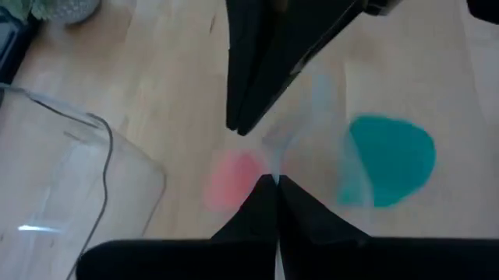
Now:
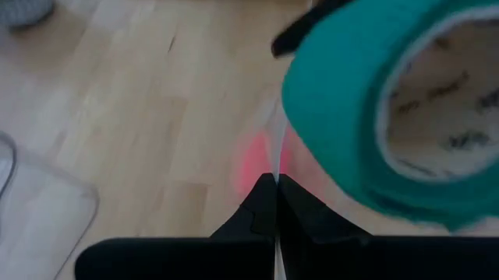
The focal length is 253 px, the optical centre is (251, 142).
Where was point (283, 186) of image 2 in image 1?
on the gripper
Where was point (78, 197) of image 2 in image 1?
[147, 172]
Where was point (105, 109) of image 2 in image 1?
[159, 92]
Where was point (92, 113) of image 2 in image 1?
[148, 97]
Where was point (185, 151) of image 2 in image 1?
hidden
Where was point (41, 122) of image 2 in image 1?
[106, 109]
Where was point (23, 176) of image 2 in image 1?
[99, 157]
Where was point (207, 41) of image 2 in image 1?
hidden
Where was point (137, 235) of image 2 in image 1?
[203, 202]
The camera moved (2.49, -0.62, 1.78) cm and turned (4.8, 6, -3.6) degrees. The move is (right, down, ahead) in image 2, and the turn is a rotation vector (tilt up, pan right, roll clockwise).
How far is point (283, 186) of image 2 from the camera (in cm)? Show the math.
Same point in image 1: it moves with the camera, so can't triangulate
Depth ~ 9.1 cm
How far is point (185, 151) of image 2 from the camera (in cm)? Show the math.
Same point in image 1: hidden, so can't triangulate
Depth ~ 27.1 cm
